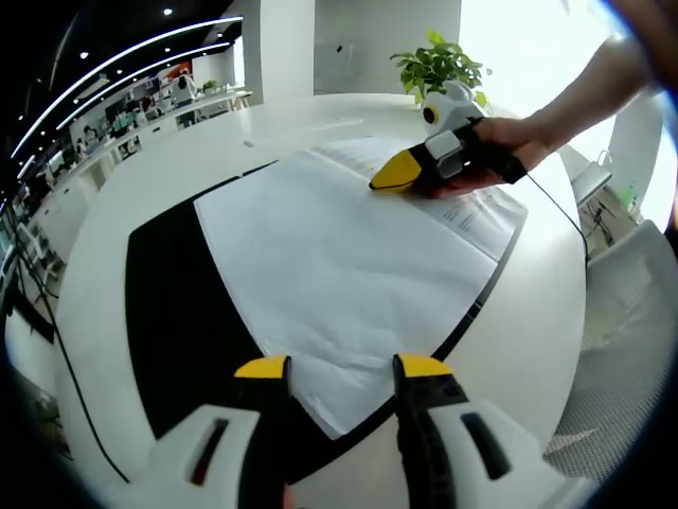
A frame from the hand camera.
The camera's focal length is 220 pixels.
Input: is the point at (218, 112) closer than 500 centimeters to the camera
(yes/no)
Output: Yes
Input: the depth at the point at (326, 264)?
Output: 17.1 centimeters
Input: Can you see whether the point at (267, 204) or the point at (381, 229) is farther from the camera?
Output: The point at (267, 204)
Input: How much distance lies between the point at (308, 281) and the point at (326, 264), point to point?
Output: 2.0 centimeters
